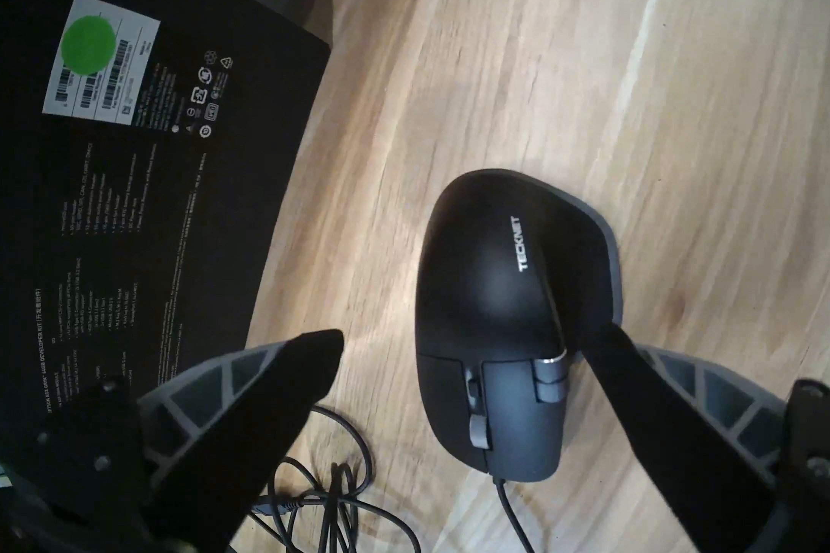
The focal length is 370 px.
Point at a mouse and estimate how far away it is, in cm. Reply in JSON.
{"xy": [497, 326], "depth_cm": 11.5}
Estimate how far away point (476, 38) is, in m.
0.16
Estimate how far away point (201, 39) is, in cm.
12.4
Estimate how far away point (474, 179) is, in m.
0.14
